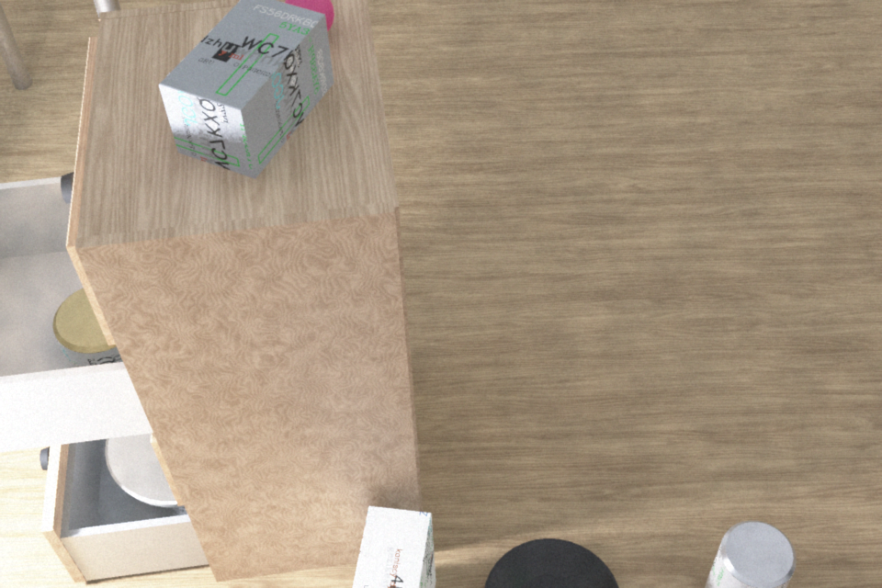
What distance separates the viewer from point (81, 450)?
1.217 m

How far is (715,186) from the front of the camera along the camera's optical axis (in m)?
1.576

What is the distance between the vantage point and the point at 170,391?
93.2 cm

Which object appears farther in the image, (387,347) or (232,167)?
(387,347)

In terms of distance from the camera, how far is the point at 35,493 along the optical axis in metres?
1.288

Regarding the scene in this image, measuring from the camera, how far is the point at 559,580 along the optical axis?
1.199m

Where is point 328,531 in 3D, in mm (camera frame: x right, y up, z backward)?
(-118, -250, -1157)

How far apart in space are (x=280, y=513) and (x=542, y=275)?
1.748 feet

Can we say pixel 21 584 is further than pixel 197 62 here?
Yes

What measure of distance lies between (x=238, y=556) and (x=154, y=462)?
0.185m

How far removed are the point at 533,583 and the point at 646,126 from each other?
0.762 m

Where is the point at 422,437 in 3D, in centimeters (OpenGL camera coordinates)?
(-2.3, -17.3, -132.3)

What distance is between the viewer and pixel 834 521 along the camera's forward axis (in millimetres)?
1239

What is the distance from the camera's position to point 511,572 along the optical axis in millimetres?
1195

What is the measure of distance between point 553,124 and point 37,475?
34.68 inches

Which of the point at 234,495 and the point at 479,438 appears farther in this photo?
the point at 479,438

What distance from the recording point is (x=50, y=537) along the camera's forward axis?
112.0 cm
